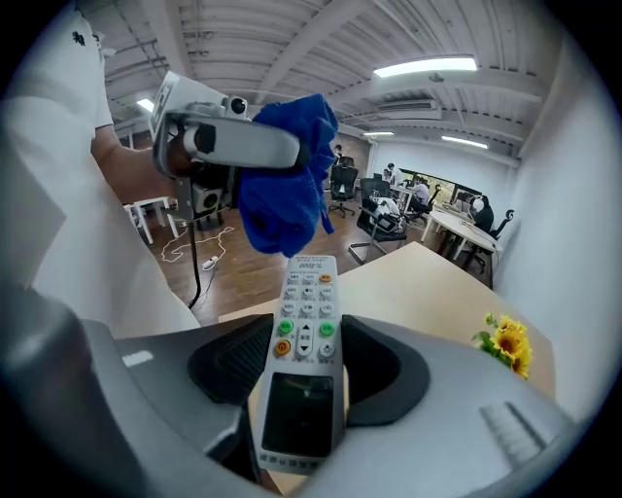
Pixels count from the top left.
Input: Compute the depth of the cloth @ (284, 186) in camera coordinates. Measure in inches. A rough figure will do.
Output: 3 in
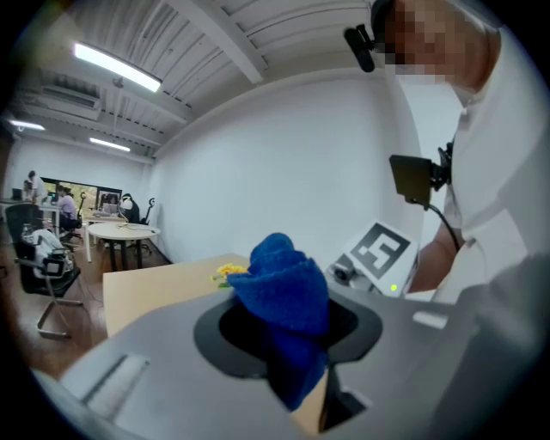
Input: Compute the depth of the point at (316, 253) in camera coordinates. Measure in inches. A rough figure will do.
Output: 34 in
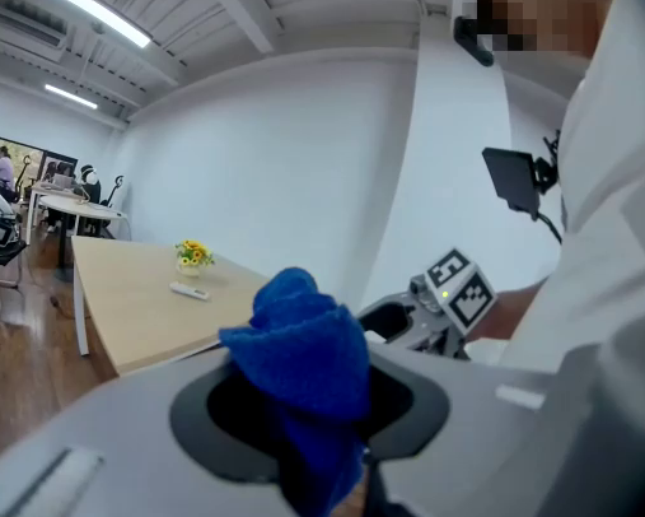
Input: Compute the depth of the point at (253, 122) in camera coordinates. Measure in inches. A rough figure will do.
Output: 51 in
